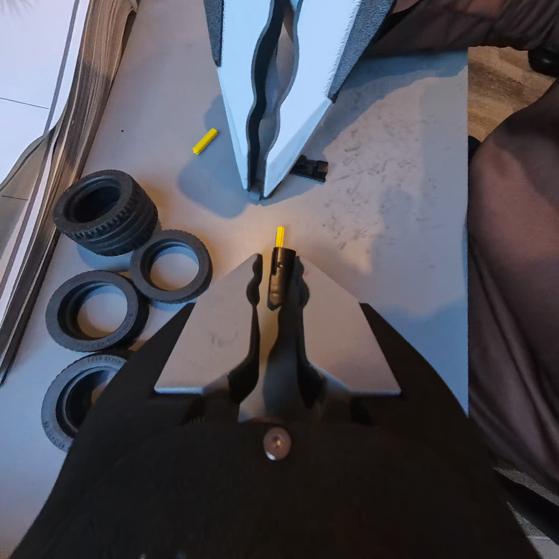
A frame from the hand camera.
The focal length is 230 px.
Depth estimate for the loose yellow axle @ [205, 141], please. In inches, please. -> Around 6.4 in.
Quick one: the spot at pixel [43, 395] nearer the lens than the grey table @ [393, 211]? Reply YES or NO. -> YES.
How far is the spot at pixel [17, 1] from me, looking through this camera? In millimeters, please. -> Around 129 mm.
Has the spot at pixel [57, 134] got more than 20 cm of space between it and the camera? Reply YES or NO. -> NO.
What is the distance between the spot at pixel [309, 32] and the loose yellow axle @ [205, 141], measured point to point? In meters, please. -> Around 0.086 m.
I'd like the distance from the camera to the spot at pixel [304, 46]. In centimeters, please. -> Around 11.1 cm.
